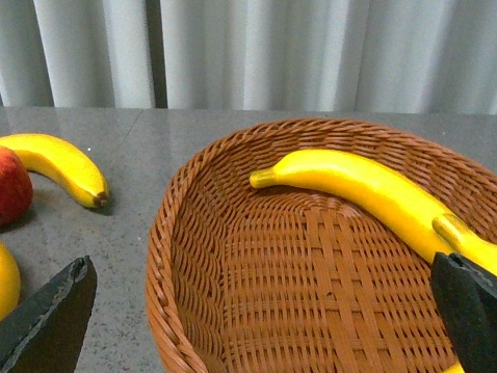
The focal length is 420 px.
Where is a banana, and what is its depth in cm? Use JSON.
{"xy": [48, 156], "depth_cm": 42.0}
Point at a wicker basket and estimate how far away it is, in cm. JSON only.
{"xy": [291, 307], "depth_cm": 27.9}
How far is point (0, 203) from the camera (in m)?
0.35
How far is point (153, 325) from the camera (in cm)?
20.0
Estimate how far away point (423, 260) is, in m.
0.32
